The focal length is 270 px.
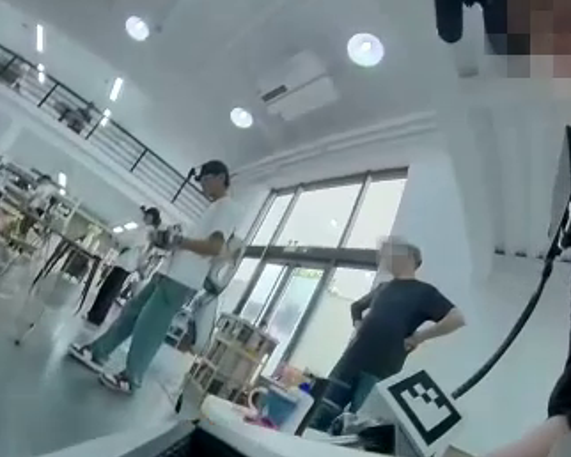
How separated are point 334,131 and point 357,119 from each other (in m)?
0.607

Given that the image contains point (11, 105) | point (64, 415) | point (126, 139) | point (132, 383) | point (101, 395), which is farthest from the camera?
point (126, 139)

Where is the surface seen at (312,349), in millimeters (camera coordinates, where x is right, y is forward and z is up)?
(459, 3656, -1679)

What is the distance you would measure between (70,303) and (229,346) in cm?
207.5

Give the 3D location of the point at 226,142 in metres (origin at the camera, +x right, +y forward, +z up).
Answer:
(-1.487, 7.202, 2.351)

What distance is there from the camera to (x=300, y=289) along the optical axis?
4553mm

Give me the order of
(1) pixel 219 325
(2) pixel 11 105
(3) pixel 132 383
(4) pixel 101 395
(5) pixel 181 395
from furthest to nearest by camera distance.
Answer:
(2) pixel 11 105 > (1) pixel 219 325 > (5) pixel 181 395 > (3) pixel 132 383 > (4) pixel 101 395

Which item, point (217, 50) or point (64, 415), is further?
point (217, 50)

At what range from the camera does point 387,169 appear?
5.090 metres

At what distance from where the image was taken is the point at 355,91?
5020mm

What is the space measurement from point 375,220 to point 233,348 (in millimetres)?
3102

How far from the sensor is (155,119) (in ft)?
21.076

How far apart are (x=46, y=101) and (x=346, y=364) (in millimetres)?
7324

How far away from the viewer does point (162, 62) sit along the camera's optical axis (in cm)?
562.1

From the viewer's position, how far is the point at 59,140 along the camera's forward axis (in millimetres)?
4346

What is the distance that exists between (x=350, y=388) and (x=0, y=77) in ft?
25.807

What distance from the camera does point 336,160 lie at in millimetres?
5702

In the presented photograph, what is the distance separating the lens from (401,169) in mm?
4902

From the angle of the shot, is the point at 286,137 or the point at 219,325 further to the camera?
the point at 286,137

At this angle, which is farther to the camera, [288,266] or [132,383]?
[288,266]

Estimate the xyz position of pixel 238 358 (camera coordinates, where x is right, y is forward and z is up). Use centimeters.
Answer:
(-43.2, 255.8, -134.8)

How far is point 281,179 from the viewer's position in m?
6.701

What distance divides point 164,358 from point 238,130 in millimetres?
5896
